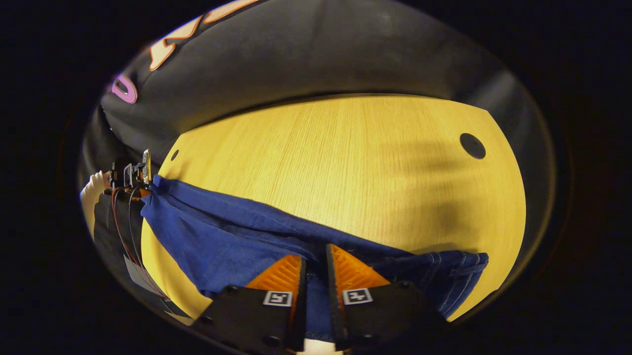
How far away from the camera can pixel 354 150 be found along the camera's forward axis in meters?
0.221

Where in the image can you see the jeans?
[459,271]

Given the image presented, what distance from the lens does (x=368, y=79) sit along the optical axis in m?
0.228

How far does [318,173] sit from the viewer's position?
221 mm

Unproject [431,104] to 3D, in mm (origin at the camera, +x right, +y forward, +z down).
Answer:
(236, 223, -180)

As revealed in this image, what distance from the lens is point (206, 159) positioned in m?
0.316

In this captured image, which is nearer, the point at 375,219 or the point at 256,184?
the point at 375,219

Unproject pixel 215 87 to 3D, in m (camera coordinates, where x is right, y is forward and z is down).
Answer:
(-0.227, 0.237, -0.238)

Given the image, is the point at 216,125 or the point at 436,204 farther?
the point at 216,125

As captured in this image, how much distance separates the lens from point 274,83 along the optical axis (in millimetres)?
252

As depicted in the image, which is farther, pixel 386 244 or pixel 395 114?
pixel 395 114

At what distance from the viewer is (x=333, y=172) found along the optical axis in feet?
0.705

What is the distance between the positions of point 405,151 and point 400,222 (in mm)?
114

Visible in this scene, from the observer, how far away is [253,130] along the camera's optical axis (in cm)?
31.0

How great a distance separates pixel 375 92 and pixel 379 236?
0.309 meters

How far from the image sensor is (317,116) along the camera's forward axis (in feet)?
0.910

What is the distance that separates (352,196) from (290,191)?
86mm

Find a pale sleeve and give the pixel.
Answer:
(91,197)

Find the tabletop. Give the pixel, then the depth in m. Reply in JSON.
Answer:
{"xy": [345, 162], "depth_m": 0.216}

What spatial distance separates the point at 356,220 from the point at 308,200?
6.9 centimetres
